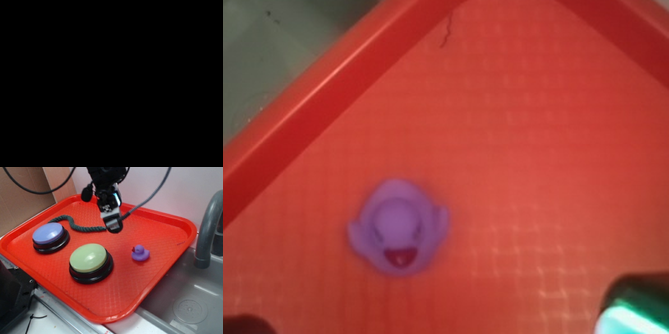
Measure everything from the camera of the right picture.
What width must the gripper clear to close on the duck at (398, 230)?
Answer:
approx. 3.1 cm
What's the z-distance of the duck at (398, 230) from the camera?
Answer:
approx. 14.0 cm
